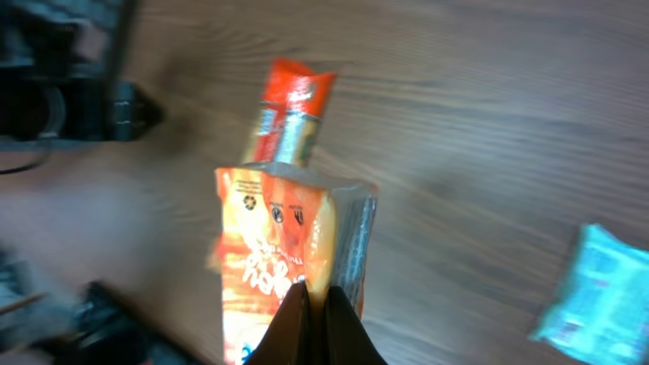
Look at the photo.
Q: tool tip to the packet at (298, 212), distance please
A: About 2.7 centimeters
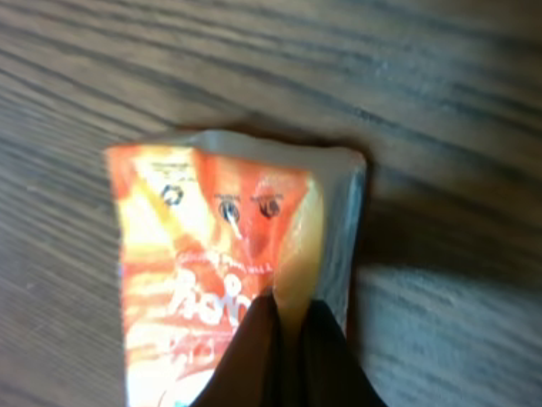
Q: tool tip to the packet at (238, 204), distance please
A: About 2.7 centimeters
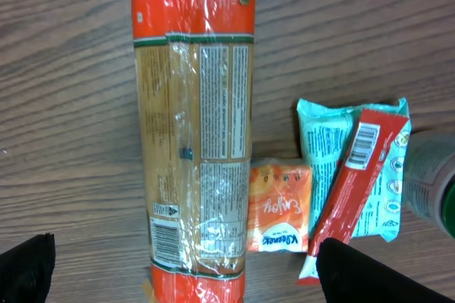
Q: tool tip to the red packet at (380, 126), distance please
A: About 16.9 centimeters
